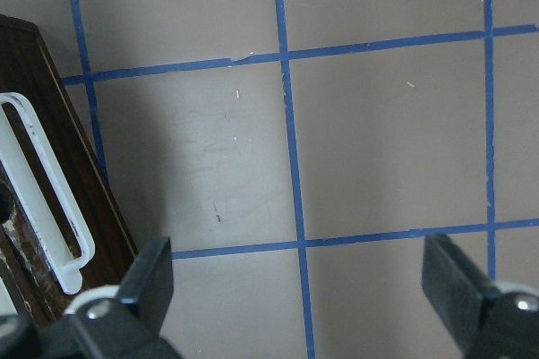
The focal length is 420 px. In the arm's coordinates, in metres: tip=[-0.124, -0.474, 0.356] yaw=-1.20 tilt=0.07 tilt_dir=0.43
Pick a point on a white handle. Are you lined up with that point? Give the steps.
White handle: pixel (65, 267)
Going straight down, the gripper lands at: (284, 133)
Offset right in the image ≈ -0.196 m
Offset up in the image ≈ -0.095 m
Image right, in the arm's axes = (cos(yaw), sin(yaw)) = (cos(-1.20), sin(-1.20)) = (0.362, -0.932)
Image up, in the arm's axes = (-sin(yaw), cos(yaw)) = (0.932, 0.362)
Move = offset right × image right + offset up × image up = -0.196 × (0.362, -0.932) + (-0.095) × (0.932, 0.362) = (-0.159, 0.148) m
Target = tip + move = (-0.124, -0.474) + (-0.159, 0.148) = (-0.283, -0.326) m
Distance to move = √((-0.159)² + 0.148²) = 0.217 m
Lined up (within 0.02 m)? 0.217 ≥ 0.02, so no
